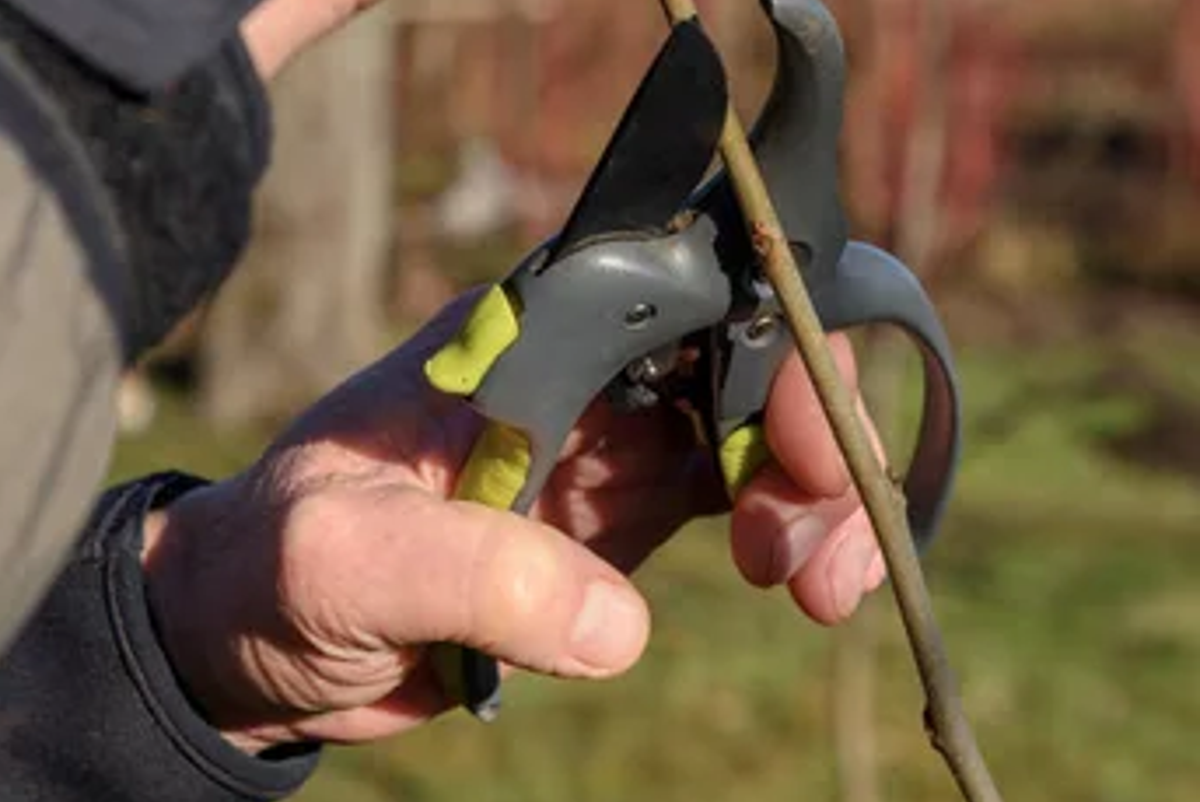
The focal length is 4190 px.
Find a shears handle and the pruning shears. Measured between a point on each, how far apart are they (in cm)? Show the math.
Shears handle: pixel (565, 365), depth ≈ 76.5 cm
Pruning shears: pixel (687, 288), depth ≈ 77.1 cm
Offset in the image plane ≈ 2.6 cm
Depth offset = 77.1 − 76.5 = 0.6 cm
Total distance = √(offset in the image plane² + depth offset²) = √(2.6² + 0.6²) = 2.7 cm
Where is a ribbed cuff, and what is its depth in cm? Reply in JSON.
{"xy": [106, 726], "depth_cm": 86.0}
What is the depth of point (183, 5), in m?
0.620
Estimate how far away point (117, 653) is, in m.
0.864
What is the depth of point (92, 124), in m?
0.618
